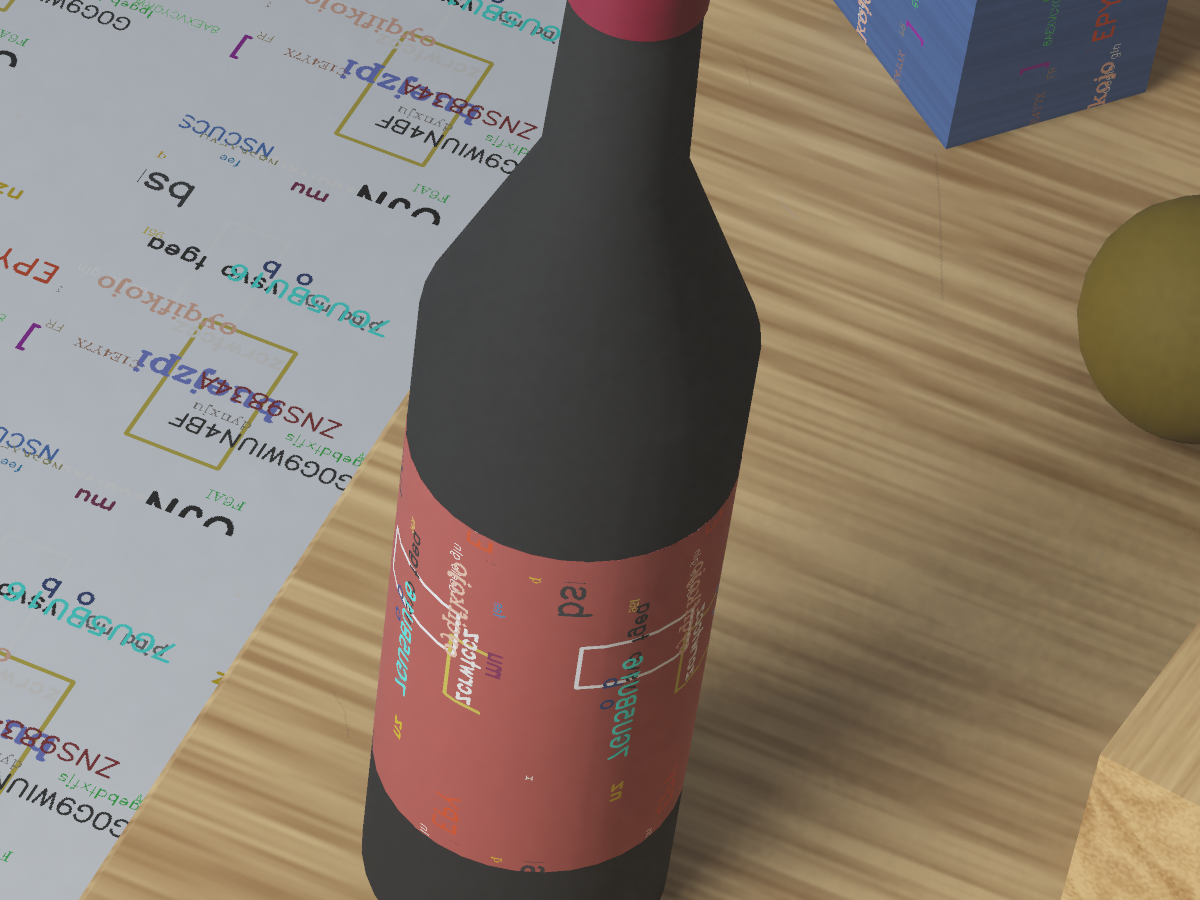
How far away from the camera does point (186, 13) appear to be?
93.99 inches

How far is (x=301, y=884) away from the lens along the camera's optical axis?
1241 millimetres

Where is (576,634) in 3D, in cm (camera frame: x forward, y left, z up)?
(113.8, 0.5, -4.1)

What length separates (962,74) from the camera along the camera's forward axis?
1423mm

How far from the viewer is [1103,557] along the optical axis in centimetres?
134.3

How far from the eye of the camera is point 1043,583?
1.334 meters

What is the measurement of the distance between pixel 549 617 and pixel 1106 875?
18.7 cm

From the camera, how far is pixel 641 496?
3.636 ft

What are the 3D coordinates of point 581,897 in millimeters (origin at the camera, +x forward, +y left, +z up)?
(1212, 4, -107)

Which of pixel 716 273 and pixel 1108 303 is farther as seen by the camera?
pixel 1108 303

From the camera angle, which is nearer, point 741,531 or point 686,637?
point 686,637

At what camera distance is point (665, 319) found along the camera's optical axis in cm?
108.6

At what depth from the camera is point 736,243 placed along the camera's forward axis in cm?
141.0

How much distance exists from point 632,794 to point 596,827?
0.039ft

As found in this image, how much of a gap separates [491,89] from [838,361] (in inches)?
39.66

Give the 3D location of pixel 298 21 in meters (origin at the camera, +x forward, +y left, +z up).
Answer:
(2.392, 0.142, 0.202)

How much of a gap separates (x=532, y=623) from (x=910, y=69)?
0.362 metres

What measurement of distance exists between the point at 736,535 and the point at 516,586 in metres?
0.213

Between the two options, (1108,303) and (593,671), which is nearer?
(593,671)

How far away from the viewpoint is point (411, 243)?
7.539ft

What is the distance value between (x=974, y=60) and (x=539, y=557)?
13.74 inches

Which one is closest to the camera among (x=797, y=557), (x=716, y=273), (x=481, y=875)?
(x=716, y=273)

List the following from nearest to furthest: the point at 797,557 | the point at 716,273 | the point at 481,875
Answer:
the point at 716,273
the point at 481,875
the point at 797,557
